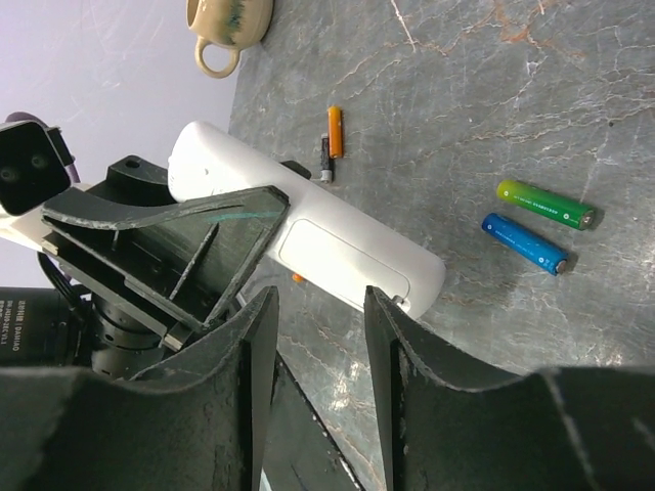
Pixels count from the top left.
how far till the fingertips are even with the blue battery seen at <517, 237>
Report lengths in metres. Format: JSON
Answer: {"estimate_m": 0.037}
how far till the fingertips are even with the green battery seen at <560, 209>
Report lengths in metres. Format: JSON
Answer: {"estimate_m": 0.035}
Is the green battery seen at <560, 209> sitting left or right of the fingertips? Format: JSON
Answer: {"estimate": "right"}
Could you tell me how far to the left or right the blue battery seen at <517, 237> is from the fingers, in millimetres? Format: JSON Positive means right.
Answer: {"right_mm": 90}
